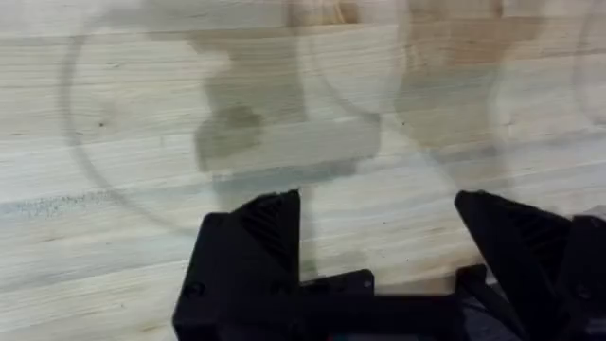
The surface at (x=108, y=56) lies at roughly 29.7 cm from the camera.
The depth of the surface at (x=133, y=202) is 34.3 cm.
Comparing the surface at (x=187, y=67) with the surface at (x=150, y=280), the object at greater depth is the surface at (x=150, y=280).
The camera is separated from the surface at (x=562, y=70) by 41.4 cm.
